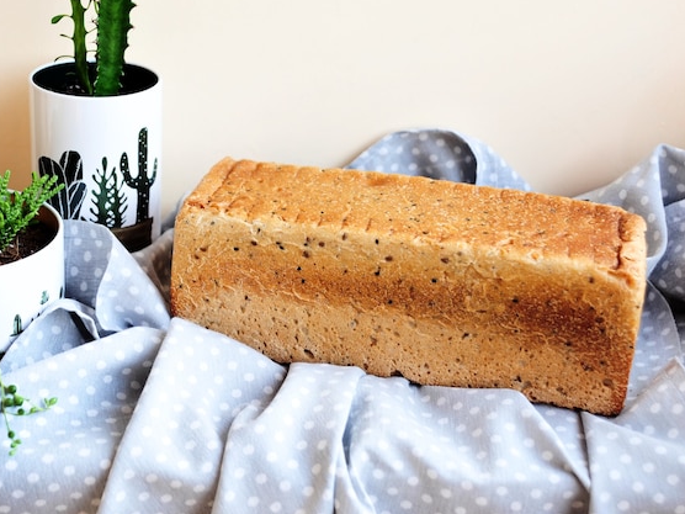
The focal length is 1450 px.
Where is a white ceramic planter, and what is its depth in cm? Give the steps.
Location: (101, 150)
Endpoints: (57, 64), (148, 242)
Apparent size = √((148 - 57)² + (242 - 64)²) = 200 px
True size ≈ 13.4 cm
Depth = focal length · true size / apparent size = 1450 · 13.4 / 200 = 97.2 cm
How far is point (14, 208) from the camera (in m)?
0.881
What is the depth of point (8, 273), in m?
0.858
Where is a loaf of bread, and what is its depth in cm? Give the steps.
Location: (415, 277)
Endpoints: (175, 240), (637, 314)
Apparent size = √((637 - 175)² + (314 - 240)²) = 468 px
True size ≈ 29.1 cm
Depth = focal length · true size / apparent size = 1450 · 29.1 / 468 = 90.2 cm
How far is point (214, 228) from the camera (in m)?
0.910
